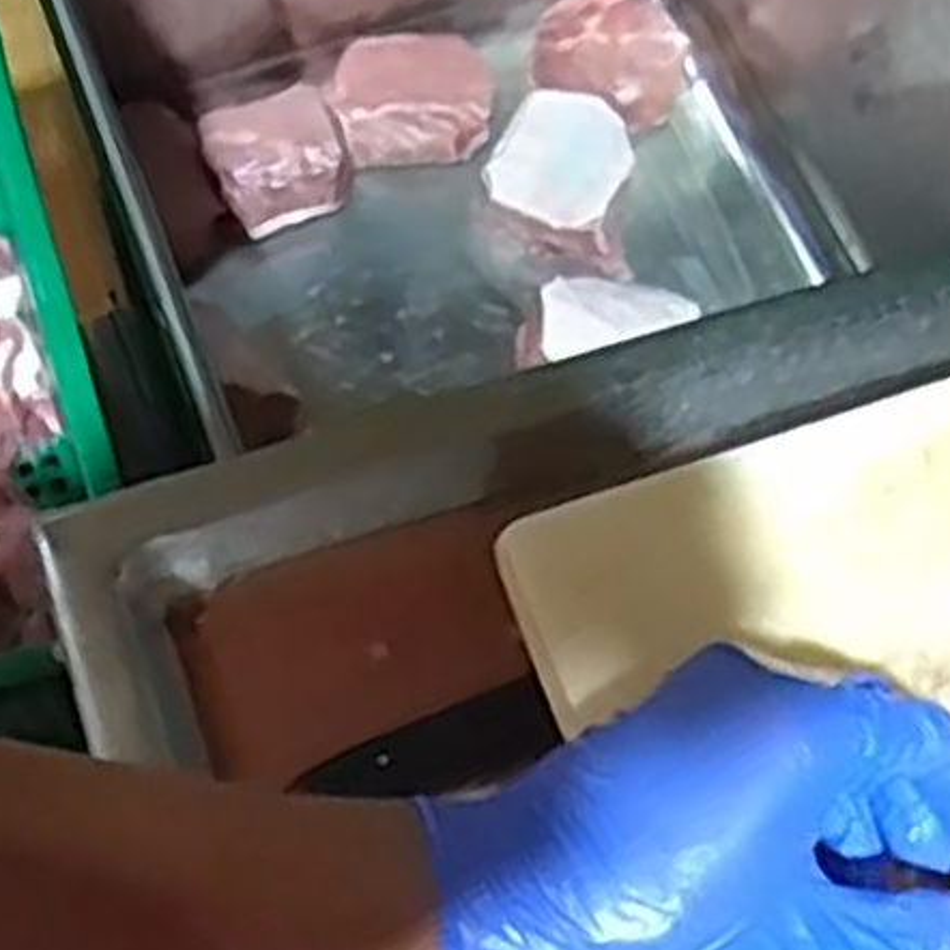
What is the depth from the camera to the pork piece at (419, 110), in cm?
140.4
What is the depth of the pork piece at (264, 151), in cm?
138.9
